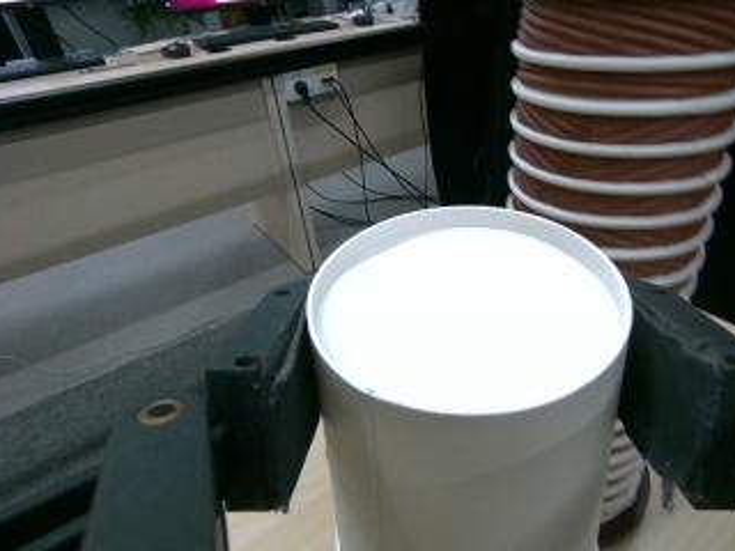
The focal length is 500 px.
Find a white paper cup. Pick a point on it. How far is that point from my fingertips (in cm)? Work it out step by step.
Where the fingertips would meet: pixel (467, 309), depth ~ 11.4 cm
White paper cup: pixel (469, 301), depth ~ 9.1 cm
Ahead = object depth - fingertip depth = 9.1 - 11.4 = -2.3 cm
Right of the fingertips ~ -0.1 cm
Down from the fingertips ~ -0.3 cm
Total distance = sqrt(ahead**2 + right**2 + down**2) = sqrt((-2.3)**2 + (-0.1)**2 + (-0.3)**2) = 2.3 cm
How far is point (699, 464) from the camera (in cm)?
7.2
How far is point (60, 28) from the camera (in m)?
1.553
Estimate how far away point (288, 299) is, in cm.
9.3
